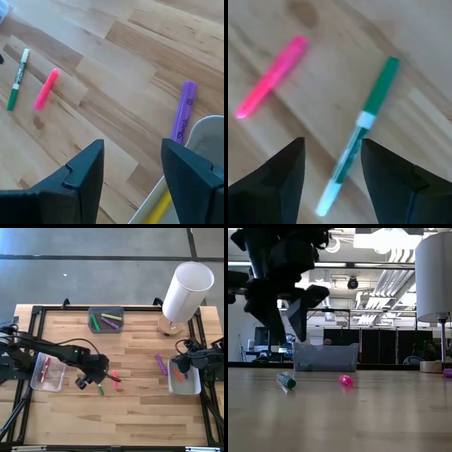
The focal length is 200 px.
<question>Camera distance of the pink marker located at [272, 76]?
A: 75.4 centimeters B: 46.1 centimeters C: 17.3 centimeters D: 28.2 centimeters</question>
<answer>C</answer>
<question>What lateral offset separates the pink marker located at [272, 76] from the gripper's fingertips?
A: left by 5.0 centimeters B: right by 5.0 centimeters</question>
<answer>A</answer>
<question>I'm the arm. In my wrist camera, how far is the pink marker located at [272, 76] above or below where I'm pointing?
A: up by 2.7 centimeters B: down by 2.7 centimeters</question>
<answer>A</answer>
